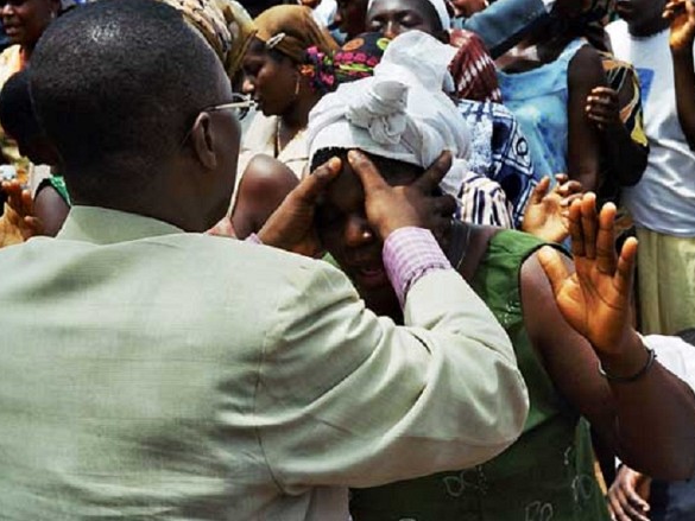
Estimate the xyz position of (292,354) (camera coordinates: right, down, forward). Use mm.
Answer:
(-63, 108, 1502)

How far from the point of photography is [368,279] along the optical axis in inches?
86.4

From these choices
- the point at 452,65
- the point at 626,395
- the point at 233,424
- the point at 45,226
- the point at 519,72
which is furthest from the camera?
the point at 519,72

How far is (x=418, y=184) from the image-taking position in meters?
2.06

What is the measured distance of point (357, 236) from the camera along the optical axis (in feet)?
6.99

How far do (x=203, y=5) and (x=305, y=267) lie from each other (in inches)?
91.6

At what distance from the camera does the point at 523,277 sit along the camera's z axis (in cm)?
215

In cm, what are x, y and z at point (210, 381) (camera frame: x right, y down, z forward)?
(-16, 14, 149)

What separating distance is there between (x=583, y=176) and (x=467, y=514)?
269 centimetres

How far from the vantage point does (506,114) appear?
3870 mm

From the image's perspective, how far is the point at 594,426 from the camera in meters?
2.17

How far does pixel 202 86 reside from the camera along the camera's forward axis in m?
1.65

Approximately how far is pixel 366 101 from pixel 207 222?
0.51m

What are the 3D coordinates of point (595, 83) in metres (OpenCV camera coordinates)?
(0.87, -0.62, 4.58)

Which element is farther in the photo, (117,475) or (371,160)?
(371,160)

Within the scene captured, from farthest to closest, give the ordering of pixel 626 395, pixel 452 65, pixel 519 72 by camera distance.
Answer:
pixel 519 72
pixel 452 65
pixel 626 395

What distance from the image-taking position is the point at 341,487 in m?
1.67

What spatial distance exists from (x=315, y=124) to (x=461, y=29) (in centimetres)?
272

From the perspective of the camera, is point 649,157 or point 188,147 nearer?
point 188,147

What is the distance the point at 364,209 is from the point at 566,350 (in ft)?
1.31

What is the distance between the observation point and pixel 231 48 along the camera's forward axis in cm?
418

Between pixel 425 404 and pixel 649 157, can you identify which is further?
pixel 649 157

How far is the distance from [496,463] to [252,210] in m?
1.49
